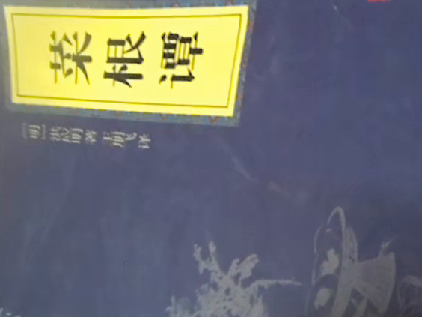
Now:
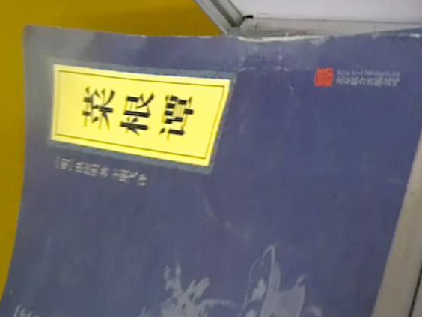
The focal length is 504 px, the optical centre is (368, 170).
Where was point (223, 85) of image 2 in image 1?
[239, 12]
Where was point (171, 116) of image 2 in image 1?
[173, 59]
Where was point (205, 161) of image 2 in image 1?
[228, 110]
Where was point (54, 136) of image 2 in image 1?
[16, 98]
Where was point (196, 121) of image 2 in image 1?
[208, 61]
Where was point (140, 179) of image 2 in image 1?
[141, 141]
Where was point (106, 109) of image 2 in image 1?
[82, 58]
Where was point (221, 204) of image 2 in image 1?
[259, 162]
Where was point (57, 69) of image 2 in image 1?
[8, 12]
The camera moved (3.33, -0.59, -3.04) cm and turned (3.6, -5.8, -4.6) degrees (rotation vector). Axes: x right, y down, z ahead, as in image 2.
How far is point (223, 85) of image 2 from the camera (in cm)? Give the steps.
In image 1: (239, 12)
Lens distortion: small, but non-square pixels can throw off triangulation
Depth ≈ 18.0 cm
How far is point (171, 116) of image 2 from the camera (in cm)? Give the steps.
In image 1: (173, 59)
Lens distortion: small, but non-square pixels can throw off triangulation
Depth ≈ 19.0 cm
